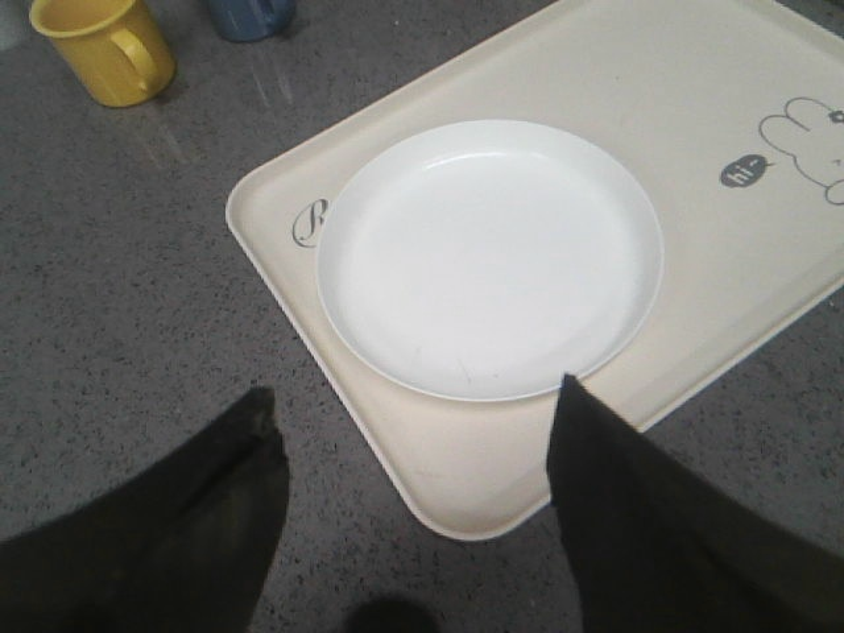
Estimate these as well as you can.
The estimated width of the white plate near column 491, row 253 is 18.1 centimetres.
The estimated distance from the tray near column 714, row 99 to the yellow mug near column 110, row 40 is 38.9 centimetres.
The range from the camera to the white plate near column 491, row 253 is 36.2 centimetres.
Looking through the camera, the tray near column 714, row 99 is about 40.4 centimetres away.
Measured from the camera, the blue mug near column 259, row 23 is 48.7 centimetres away.
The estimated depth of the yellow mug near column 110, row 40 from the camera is 42.8 centimetres.
